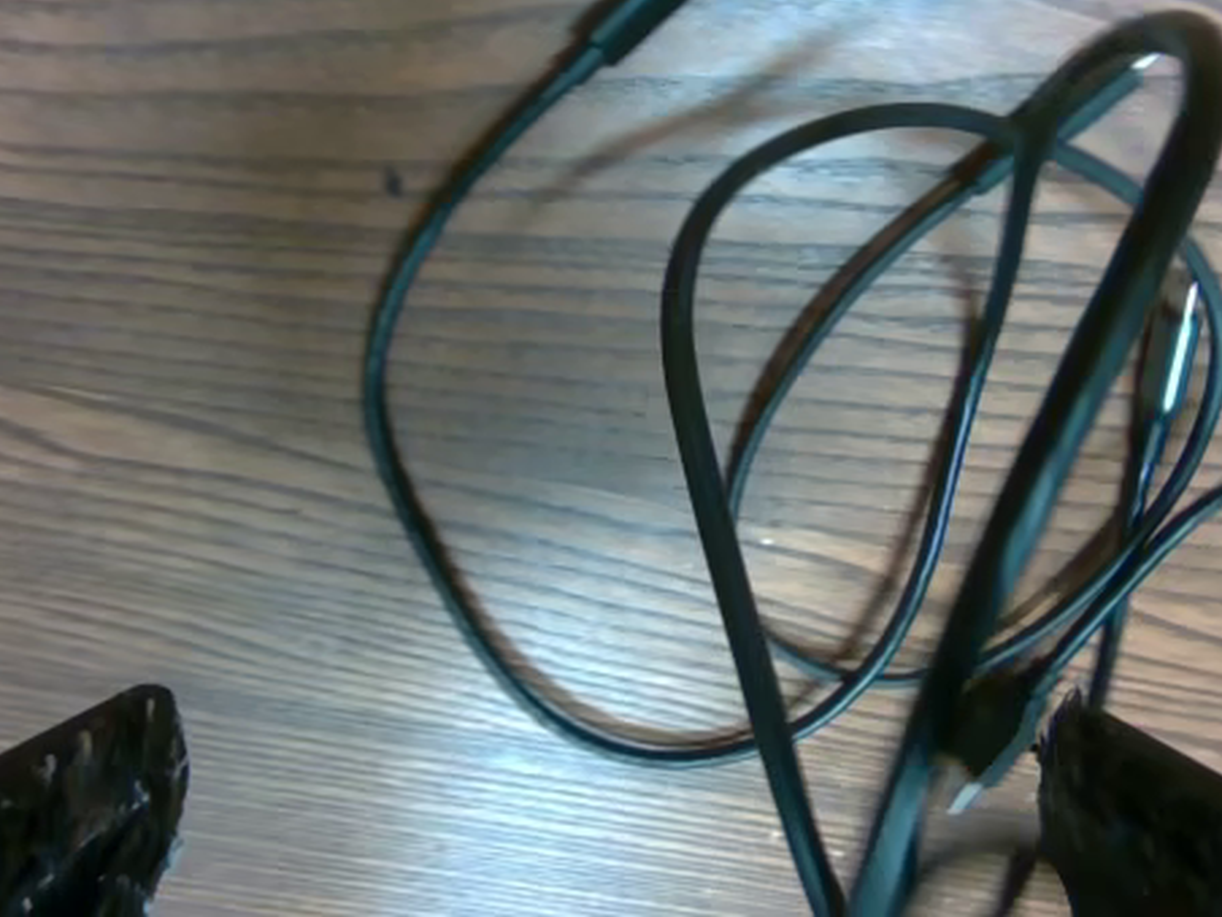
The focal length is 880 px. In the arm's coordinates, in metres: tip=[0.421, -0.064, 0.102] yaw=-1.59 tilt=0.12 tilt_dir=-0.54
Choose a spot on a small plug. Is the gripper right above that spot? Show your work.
Small plug: pixel (993, 737)
Going straight down, the gripper lands at: (594, 414)
Gap right in the picture ≈ 0.105 m
Gap up in the picture ≈ -0.091 m
Picture right, in the arm's axes = (cos(yaw), sin(yaw)) = (cos(-1.59), sin(-1.59)) = (-0.019, -1.000)
Picture up, in the arm's axes = (-sin(yaw), cos(yaw)) = (1.000, -0.019)
Move = gap right · picture right + gap up · picture up = 0.105 · (-0.019, -1.000) + (-0.091) · (1.000, -0.019) = (-0.093, -0.103) m
Target = tip + move = (0.421, -0.064) + (-0.093, -0.103) = (0.328, -0.167) m
Length of the move = √((-0.093)² + (-0.103)²) = 0.139 m
Lined up (within 0.02 m)? 0.139 ≥ 0.02, so no
